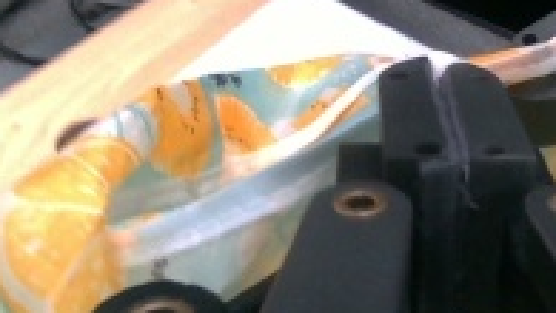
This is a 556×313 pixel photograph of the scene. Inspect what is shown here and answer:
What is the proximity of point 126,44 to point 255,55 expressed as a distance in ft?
0.362

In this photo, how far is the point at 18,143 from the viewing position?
1.583 feet

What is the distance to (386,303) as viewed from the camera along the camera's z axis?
0.064m

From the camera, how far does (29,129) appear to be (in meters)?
0.492

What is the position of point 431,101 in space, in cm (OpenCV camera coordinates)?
(2.7, -1.0, 10.7)

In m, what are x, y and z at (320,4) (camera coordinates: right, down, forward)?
(0.042, -0.143, 0.586)

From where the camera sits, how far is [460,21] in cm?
151.3

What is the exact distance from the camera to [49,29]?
1469 mm

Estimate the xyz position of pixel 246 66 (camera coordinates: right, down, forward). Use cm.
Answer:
(-2.3, -7.4, 52.3)

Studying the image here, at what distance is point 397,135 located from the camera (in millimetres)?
96

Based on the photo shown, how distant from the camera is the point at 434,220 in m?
0.087

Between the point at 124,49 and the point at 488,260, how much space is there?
1.648ft

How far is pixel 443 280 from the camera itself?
8.8 centimetres

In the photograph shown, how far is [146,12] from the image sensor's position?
58.7 centimetres

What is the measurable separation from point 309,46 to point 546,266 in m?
0.488
